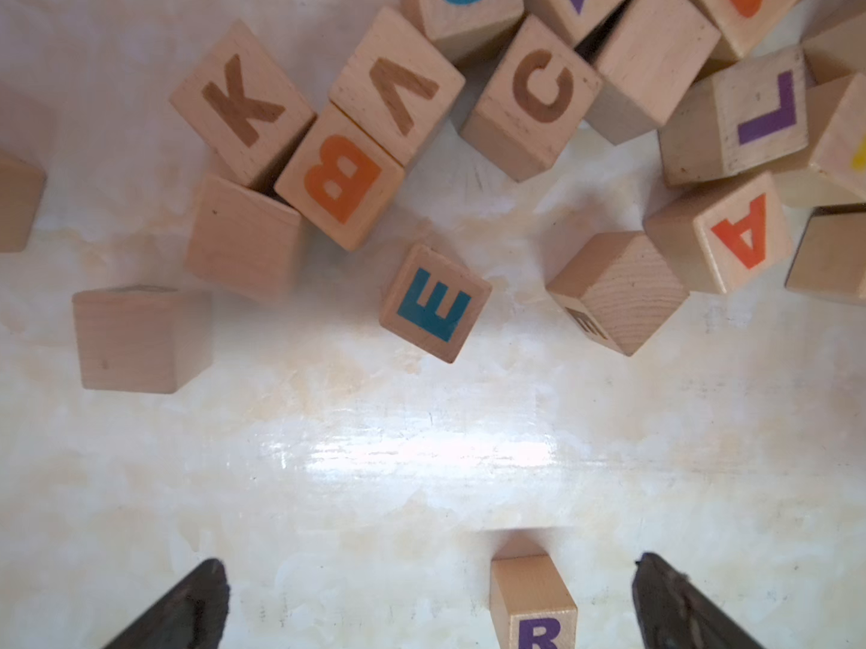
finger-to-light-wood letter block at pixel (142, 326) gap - 110 mm.
